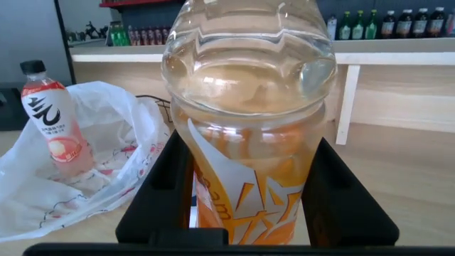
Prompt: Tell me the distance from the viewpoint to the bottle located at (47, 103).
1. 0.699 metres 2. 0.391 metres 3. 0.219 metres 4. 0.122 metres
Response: 2

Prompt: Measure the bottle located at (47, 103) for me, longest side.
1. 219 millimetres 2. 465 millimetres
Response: 1

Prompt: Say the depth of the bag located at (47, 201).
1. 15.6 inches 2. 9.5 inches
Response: 1

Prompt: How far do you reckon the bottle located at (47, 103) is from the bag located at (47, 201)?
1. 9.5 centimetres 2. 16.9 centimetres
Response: 2

